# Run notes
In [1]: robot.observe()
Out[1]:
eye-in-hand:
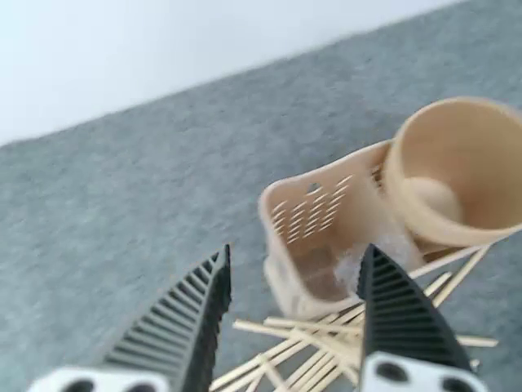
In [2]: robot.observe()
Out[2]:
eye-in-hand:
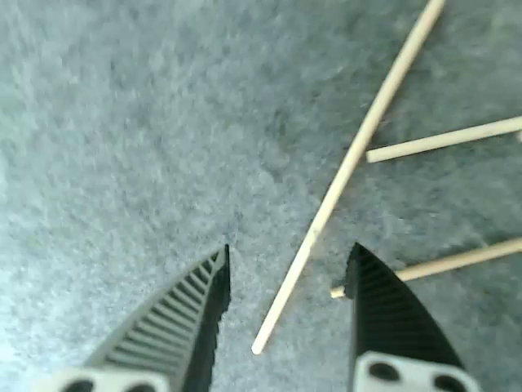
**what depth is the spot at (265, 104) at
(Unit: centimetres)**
~16.8 cm.

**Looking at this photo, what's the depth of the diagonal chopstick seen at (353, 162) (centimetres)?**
~16.8 cm.

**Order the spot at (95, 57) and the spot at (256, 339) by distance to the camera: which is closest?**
The spot at (95, 57).

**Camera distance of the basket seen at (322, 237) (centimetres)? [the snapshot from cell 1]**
~34.6 cm.

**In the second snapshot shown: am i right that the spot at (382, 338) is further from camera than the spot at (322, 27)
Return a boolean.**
False

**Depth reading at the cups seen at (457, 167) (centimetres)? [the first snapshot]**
~24.3 cm.

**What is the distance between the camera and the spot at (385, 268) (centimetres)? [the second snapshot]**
~10.9 cm.

